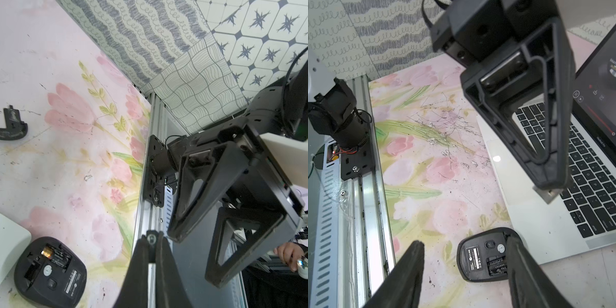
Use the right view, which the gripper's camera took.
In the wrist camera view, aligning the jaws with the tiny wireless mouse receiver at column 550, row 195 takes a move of 0.051 metres to the right and 0.019 metres up.
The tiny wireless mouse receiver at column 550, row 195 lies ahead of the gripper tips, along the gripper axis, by 0.019 metres.
